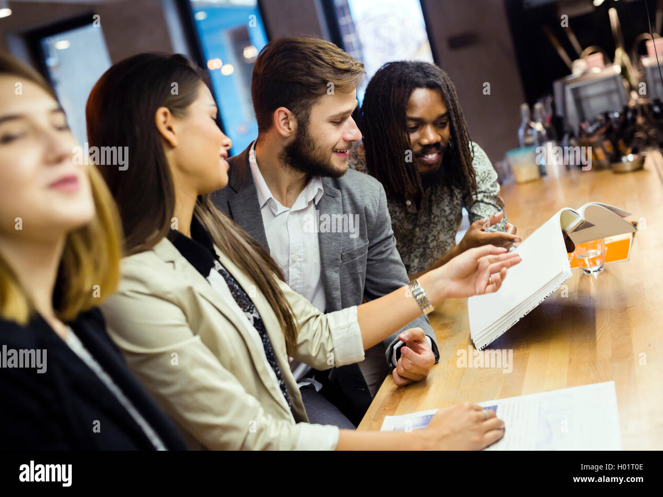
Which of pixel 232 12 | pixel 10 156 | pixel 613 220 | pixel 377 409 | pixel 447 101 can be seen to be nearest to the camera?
pixel 10 156

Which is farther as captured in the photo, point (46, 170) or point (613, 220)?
point (613, 220)

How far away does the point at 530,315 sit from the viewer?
1.14m

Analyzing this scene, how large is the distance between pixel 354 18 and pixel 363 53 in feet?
0.75

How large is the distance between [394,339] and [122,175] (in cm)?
62

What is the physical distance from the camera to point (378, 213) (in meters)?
1.36

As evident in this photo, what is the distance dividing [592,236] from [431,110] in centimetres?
51

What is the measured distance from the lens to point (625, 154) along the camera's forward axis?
211cm

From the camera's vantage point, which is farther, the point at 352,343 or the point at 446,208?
the point at 446,208

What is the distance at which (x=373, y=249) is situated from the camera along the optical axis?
1.36m

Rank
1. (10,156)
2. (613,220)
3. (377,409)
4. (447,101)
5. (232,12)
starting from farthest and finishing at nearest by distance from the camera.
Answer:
1. (232,12)
2. (447,101)
3. (613,220)
4. (377,409)
5. (10,156)

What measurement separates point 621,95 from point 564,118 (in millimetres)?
291

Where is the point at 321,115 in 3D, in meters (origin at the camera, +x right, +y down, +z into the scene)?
(-0.02, -0.28, 1.27)

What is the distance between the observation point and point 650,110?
221 cm

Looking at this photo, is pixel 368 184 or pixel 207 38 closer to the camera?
pixel 368 184

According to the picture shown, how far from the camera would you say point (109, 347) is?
0.61 m

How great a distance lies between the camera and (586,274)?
130cm

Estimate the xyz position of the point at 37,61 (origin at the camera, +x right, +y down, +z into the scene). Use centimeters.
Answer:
(-43, -27, 89)

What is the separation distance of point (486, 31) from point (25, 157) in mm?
2932

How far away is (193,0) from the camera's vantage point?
3.90m

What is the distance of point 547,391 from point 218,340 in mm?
460

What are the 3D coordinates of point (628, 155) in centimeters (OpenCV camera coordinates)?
(102, -32, 208)

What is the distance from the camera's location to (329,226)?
1307 mm
